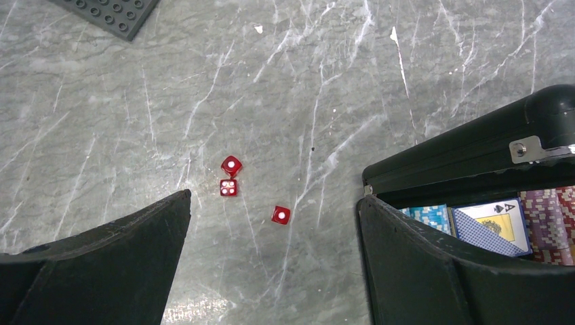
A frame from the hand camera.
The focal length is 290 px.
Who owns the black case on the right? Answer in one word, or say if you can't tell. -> Unknown
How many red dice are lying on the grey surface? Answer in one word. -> Three
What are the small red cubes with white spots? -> They are dice.
What's the 3D distance the spot at pixel (x=326, y=113) to the case @ (x=474, y=146) (m)? -> Approximately 0.215m.
What distance is the spot at pixel (x=424, y=159) from the camera at (m)? -> Somewhere near 0.197m.
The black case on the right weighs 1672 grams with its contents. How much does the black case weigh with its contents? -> 1672 grams
What's nearer the camera in this picture, the spot at pixel (x=430, y=263) or the case @ (x=474, y=146)? -> The spot at pixel (x=430, y=263) is nearer the lens.
